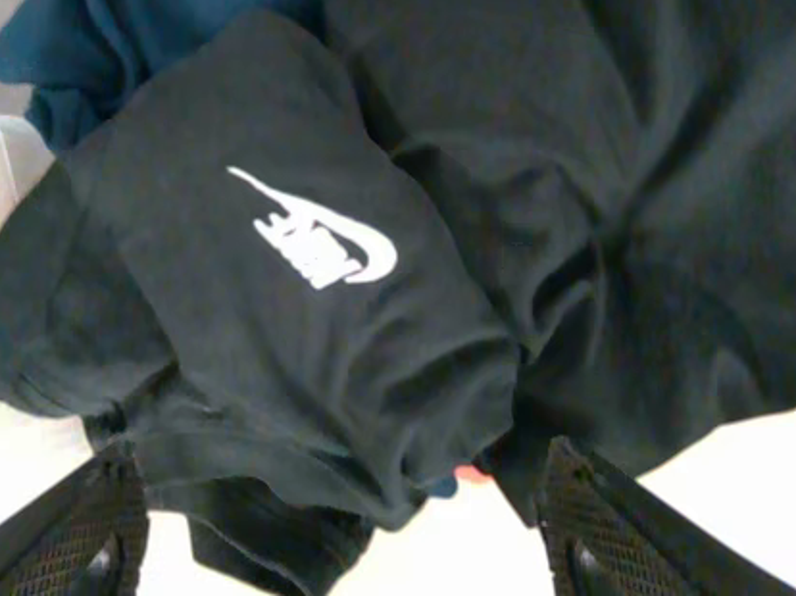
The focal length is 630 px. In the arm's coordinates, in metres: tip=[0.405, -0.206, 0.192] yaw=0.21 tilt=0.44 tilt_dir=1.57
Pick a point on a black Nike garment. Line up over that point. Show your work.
Black Nike garment: at (302, 366)
Spot straight below the gripper: (317, 364)
Error right in the image ≈ -0.003 m
Error up in the image ≈ -0.001 m
Image right, in the arm's axes = (cos(yaw), sin(yaw)) = (cos(0.21), sin(0.21)) = (0.978, 0.208)
Image up, in the arm's axes = (-sin(yaw), cos(yaw)) = (-0.208, 0.978)
Move = error right * image right + error up * image up = -0.003 * (0.978, 0.208) + (-0.001) * (-0.208, 0.978) = (-0.003, -0.002) m
Goal = tip + move = (0.405, -0.206) + (-0.003, -0.002) = (0.402, -0.208) m
Length of the move = sqrt((-0.003)^2 + (-0.002)^2) = 0.004 m
Already lined up (within 0.02 m)? 0.004 < 0.02, so yes
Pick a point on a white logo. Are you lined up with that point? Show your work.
White logo: at (298, 237)
Spot straight below the gripper: (317, 364)
Error right in the image ≈ -0.005 m
Error up in the image ≈ 0.036 m
Image right, in the arm's axes = (cos(yaw), sin(yaw)) = (cos(0.21), sin(0.21)) = (0.978, 0.208)
Image up, in the arm's axes = (-sin(yaw), cos(yaw)) = (-0.208, 0.978)
Move = error right * image right + error up * image up = -0.005 * (0.978, 0.208) + 0.036 * (-0.208, 0.978) = (-0.012, 0.034) m
Goal = tip + move = (0.405, -0.206) + (-0.012, 0.034) = (0.393, -0.172) m
Length of the move = sqrt((-0.012)^2 + 0.034^2) = 0.036 m
Lined up (within 0.02 m)? 0.036 >= 0.02, so no
